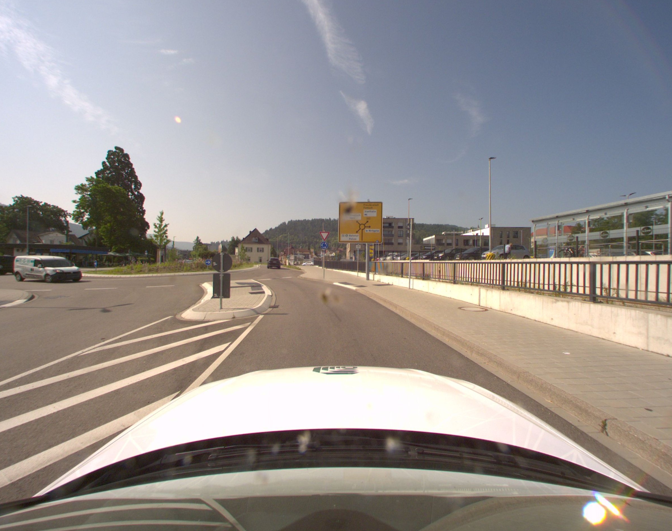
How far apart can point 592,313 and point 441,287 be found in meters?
5.62

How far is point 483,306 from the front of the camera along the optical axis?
27.1ft

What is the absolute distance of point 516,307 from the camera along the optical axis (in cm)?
703

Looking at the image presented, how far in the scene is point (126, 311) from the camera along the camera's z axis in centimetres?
861

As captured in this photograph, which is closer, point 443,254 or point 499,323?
point 499,323

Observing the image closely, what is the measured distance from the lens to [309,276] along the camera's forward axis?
950 inches

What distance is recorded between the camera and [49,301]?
1095 cm

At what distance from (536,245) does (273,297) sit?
16225mm

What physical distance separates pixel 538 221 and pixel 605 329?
15.4 metres

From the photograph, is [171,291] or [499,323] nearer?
[499,323]

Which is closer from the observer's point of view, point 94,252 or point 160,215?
point 160,215

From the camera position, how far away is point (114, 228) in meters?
55.5

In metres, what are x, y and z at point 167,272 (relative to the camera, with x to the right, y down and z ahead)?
(-15.62, 0.69, 24.92)

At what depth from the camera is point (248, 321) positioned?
271 inches

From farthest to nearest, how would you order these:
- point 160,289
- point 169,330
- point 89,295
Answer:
point 160,289, point 89,295, point 169,330

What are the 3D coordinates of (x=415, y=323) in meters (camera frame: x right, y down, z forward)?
(1.87, 1.36, 6.49)

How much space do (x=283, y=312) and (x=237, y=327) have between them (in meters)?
1.90

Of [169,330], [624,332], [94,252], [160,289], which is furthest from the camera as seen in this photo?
[94,252]

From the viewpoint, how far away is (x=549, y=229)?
704 inches

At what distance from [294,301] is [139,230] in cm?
7886

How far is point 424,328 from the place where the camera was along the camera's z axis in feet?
19.9

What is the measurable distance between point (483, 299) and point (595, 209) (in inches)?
442

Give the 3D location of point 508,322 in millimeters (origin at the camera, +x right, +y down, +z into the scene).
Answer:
(3791, 1243, 6110)
